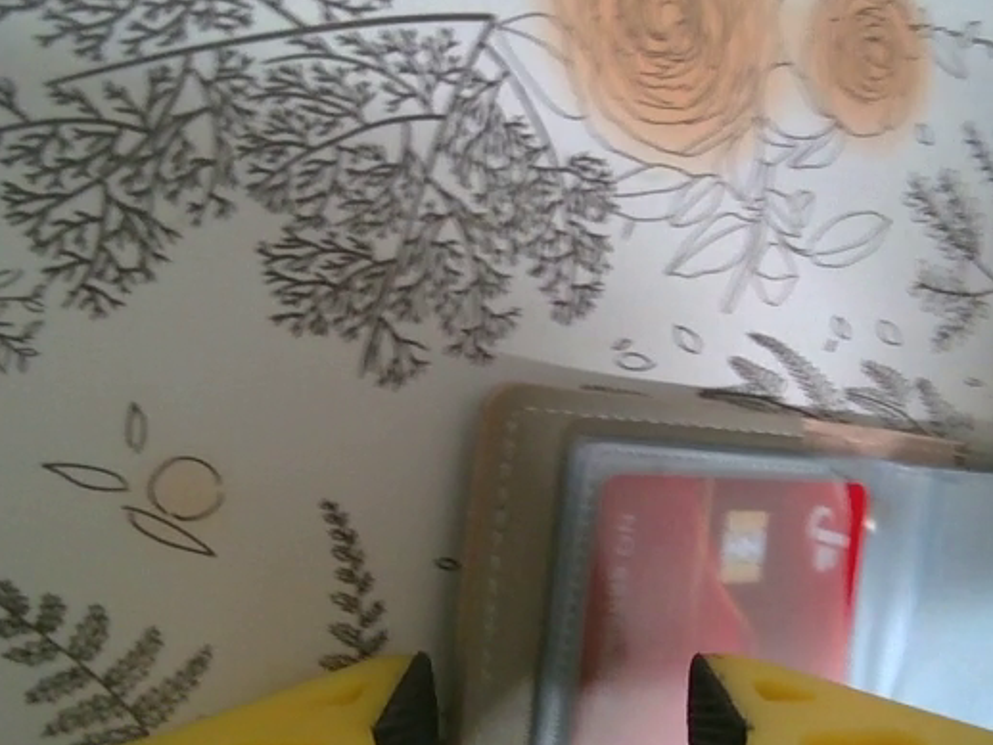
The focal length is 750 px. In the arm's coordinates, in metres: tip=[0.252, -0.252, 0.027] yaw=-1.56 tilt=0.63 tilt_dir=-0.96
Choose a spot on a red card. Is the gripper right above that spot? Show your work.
Red card: pixel (714, 577)
Going straight down, the gripper lands at: (543, 674)
Gap right in the image ≈ 0.028 m
Gap up in the image ≈ 0.009 m
Image right, in the arm's axes = (cos(yaw), sin(yaw)) = (cos(-1.56), sin(-1.56)) = (0.011, -1.000)
Image up, in the arm's axes = (-sin(yaw), cos(yaw)) = (1.000, 0.011)
Move = gap right * image right + gap up * image up = 0.028 * (0.011, -1.000) + 0.009 * (1.000, 0.011) = (0.009, -0.028) m
Target = tip + move = (0.252, -0.252) + (0.009, -0.028) = (0.261, -0.280) m
Length of the move = sqrt(0.009^2 + (-0.028)^2) = 0.029 m
Lined up (within 0.02 m)? 0.029 >= 0.02, so no
